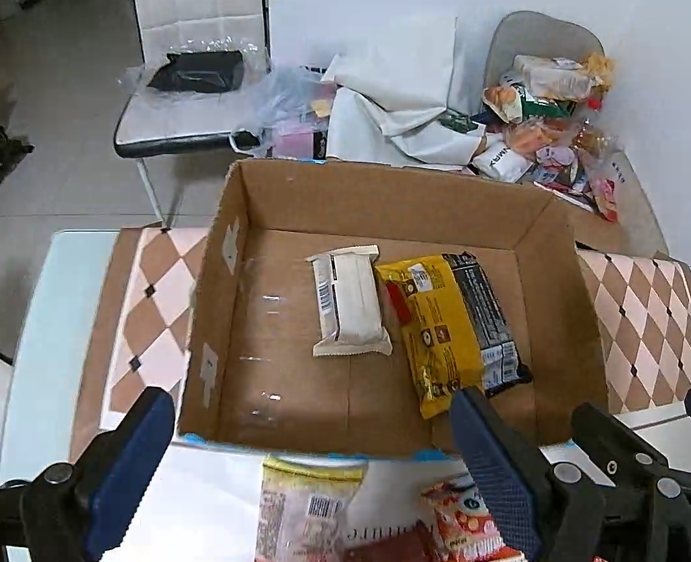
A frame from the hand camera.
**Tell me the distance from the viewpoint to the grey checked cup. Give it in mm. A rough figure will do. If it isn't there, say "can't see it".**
can't see it

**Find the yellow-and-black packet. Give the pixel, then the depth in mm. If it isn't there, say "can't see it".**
(456, 332), 352mm

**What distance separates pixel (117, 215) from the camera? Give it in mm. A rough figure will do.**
1224mm.

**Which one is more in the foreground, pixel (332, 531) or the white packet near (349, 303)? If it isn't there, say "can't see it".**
Pixel (332, 531).

